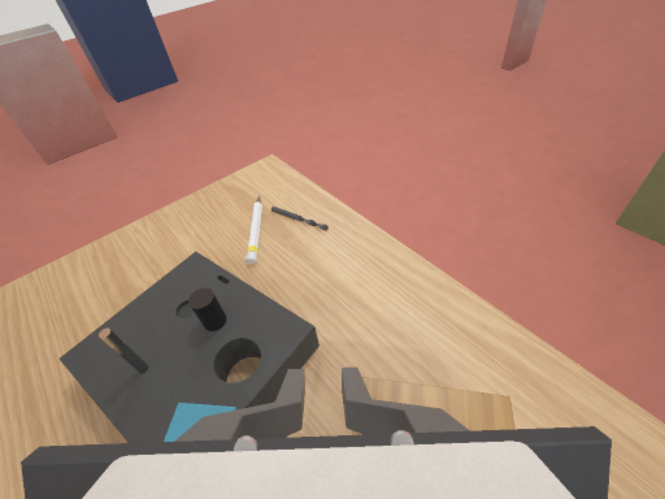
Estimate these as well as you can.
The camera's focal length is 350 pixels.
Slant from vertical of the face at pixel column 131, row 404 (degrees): 90 deg
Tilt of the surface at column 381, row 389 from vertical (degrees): 90 deg
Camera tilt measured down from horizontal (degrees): 47 deg
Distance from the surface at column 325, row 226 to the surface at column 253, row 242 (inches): 3 in
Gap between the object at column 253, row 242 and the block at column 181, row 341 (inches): 1 in
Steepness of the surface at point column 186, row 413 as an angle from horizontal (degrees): 0 deg
